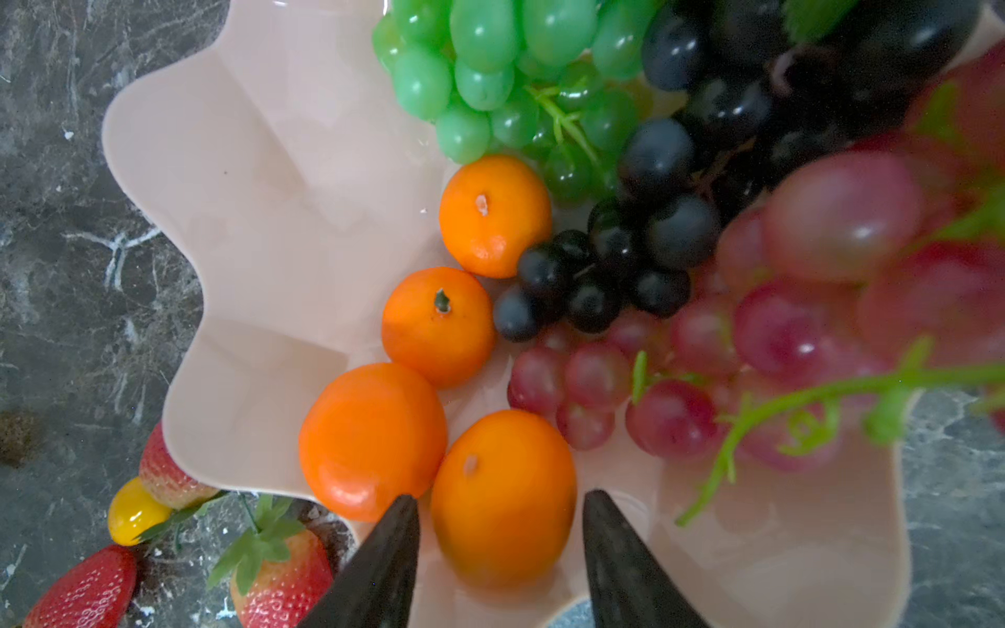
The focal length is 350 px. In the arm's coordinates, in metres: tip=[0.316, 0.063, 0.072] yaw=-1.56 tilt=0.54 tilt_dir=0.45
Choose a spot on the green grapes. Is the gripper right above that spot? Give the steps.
Green grapes: pixel (490, 66)
Where the gripper would land: (498, 512)
Offset right in the picture ≈ -0.001 m
Offset up in the picture ≈ 0.109 m
Picture right, in the arm's axes = (cos(yaw), sin(yaw)) = (cos(-1.56), sin(-1.56)) = (0.011, -1.000)
Picture up, in the arm's axes = (-sin(yaw), cos(yaw)) = (1.000, 0.011)
Move = offset right × picture right + offset up × picture up = -0.001 × (0.011, -1.000) + 0.109 × (1.000, 0.011) = (0.109, 0.002) m
Target = tip + move = (0.316, 0.063) + (0.109, 0.002) = (0.425, 0.065) m
Length of the move = √(0.109² + 0.002²) = 0.109 m
Lined up (within 0.02 m)? 0.109 ≥ 0.02, so no
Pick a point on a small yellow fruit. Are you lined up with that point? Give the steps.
Small yellow fruit: pixel (134, 511)
Where the gripper would land: (498, 512)
Offset right in the picture ≈ -0.202 m
Offset up in the picture ≈ -0.044 m
Picture right, in the arm's axes = (cos(yaw), sin(yaw)) = (cos(-1.56), sin(-1.56)) = (0.011, -1.000)
Picture up, in the arm's axes = (-sin(yaw), cos(yaw)) = (1.000, 0.011)
Move = offset right × picture right + offset up × picture up = -0.202 × (0.011, -1.000) + (-0.044) × (1.000, 0.011) = (-0.046, 0.202) m
Target = tip + move = (0.316, 0.063) + (-0.046, 0.202) = (0.270, 0.265) m
Length of the move = √((-0.046)² + 0.202²) = 0.207 m
Lined up (within 0.02 m)? 0.207 ≥ 0.02, so no
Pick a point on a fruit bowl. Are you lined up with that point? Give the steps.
Fruit bowl: pixel (260, 217)
Where the gripper would land: (498, 512)
Offset right in the picture ≈ -0.098 m
Offset up in the picture ≈ 0.085 m
Picture right, in the arm's axes = (cos(yaw), sin(yaw)) = (cos(-1.56), sin(-1.56)) = (0.011, -1.000)
Picture up, in the arm's axes = (-sin(yaw), cos(yaw)) = (1.000, 0.011)
Move = offset right × picture right + offset up × picture up = -0.098 × (0.011, -1.000) + 0.085 × (1.000, 0.011) = (0.084, 0.099) m
Target = tip + move = (0.316, 0.063) + (0.084, 0.099) = (0.400, 0.162) m
Length of the move = √(0.084² + 0.099²) = 0.130 m
Lined up (within 0.02 m)? 0.130 ≥ 0.02, so no
